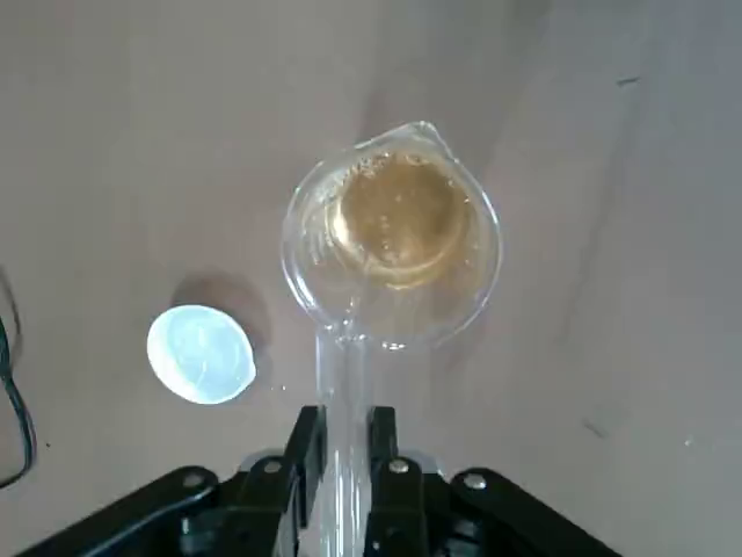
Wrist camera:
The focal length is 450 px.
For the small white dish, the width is 6.5 cm.
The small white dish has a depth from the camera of 27.3 cm.
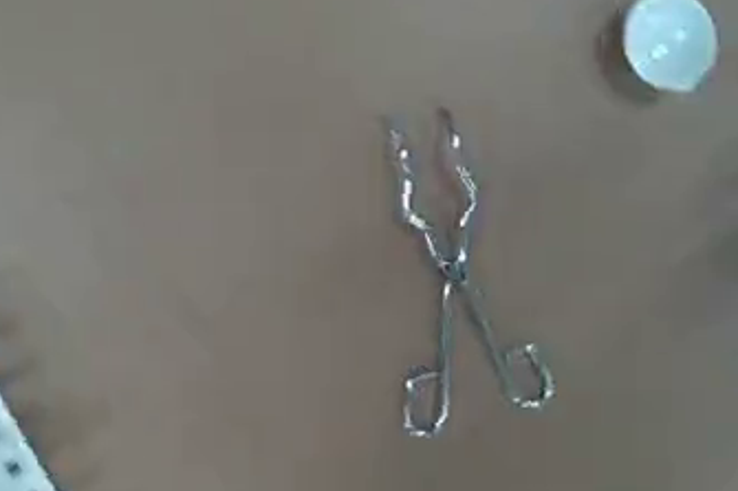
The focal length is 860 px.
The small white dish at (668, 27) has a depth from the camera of 58.8 cm.
